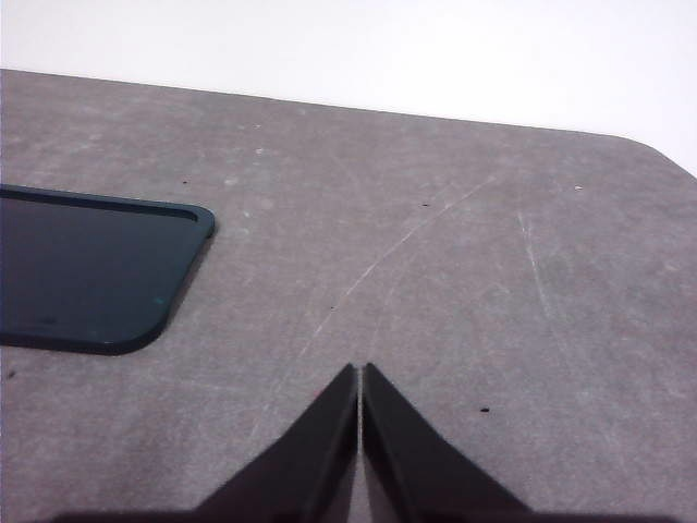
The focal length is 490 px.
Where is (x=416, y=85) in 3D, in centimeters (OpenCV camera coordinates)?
(8.4, -25.1, 70.9)

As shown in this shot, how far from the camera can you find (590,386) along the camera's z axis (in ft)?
0.990

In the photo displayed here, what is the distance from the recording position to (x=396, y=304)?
346mm

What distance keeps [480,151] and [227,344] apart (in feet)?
1.494

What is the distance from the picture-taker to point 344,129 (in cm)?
64.1

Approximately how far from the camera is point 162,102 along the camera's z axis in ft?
2.080

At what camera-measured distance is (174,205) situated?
40.3 cm

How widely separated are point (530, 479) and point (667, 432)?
0.097m

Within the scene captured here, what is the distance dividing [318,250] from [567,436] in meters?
0.216

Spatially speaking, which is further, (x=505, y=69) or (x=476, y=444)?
(x=505, y=69)

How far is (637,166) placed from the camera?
664 millimetres

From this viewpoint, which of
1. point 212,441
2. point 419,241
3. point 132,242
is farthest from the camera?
point 419,241

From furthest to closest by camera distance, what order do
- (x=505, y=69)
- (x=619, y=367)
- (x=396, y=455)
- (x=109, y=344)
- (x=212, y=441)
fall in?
1. (x=505, y=69)
2. (x=619, y=367)
3. (x=109, y=344)
4. (x=212, y=441)
5. (x=396, y=455)

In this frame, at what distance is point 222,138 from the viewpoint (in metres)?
0.561

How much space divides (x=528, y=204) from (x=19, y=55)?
2.260ft

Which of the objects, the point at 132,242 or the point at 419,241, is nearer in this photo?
the point at 132,242

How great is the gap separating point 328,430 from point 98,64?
74.6 centimetres

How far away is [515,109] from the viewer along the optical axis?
0.735 metres

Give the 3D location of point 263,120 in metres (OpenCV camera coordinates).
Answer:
(-0.121, -0.178, 0.629)

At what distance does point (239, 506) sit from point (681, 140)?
89.7 centimetres

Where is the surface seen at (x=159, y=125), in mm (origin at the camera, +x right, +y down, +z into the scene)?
(-228, -155, 569)

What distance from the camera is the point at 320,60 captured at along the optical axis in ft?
2.246

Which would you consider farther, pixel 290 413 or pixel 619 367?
pixel 619 367
